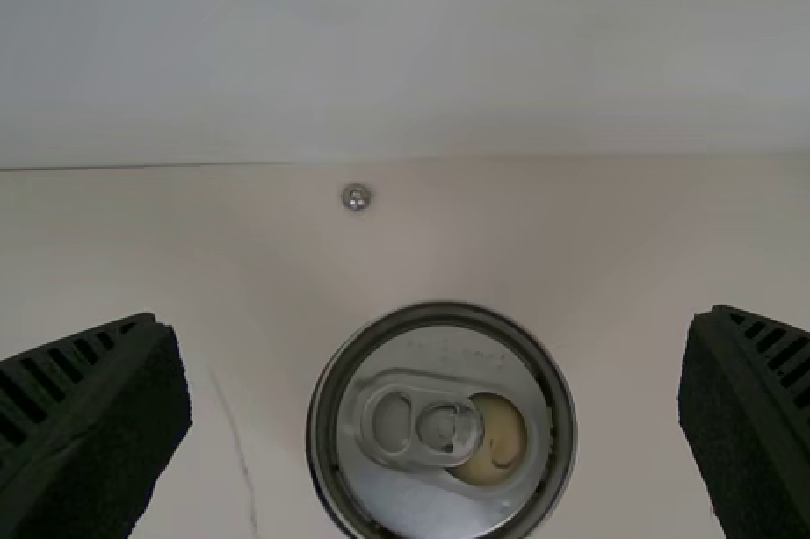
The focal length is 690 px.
How wide does the silver-lidded round can measure? I need it in inches. No need to be exact. -> 2 in
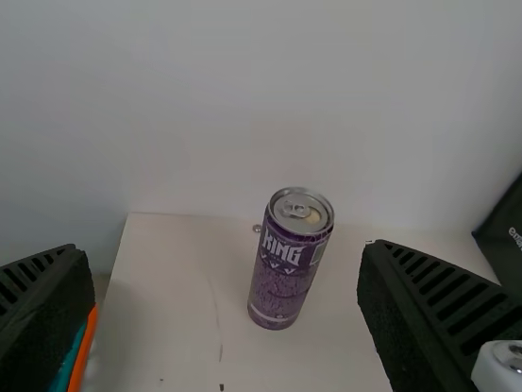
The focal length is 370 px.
How wide does the can measure? I need it in inches. No need to be exact. -> 2 in
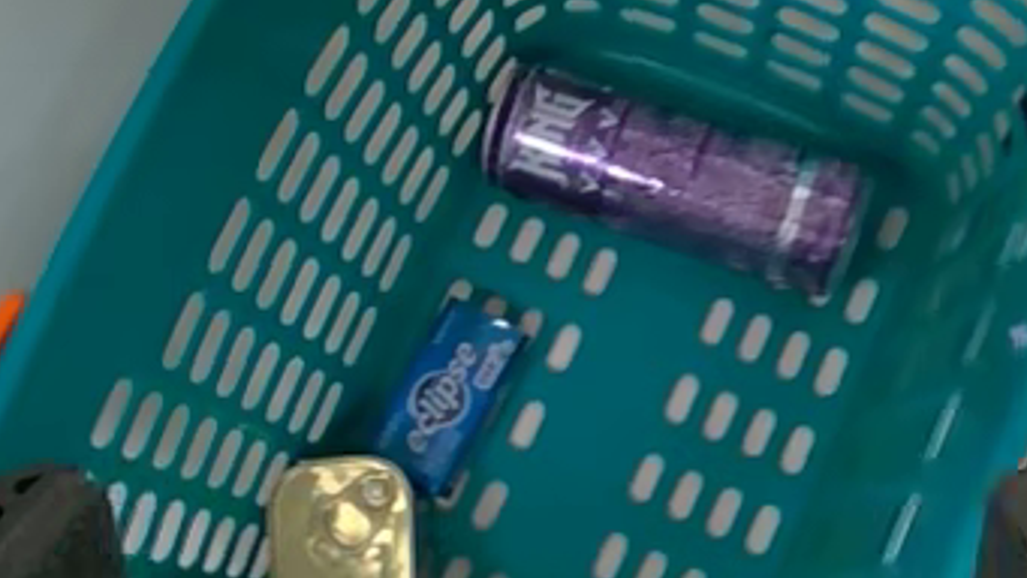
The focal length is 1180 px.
How wide does the purple can measure? I need it in inches. No need to be exact. -> 2 in
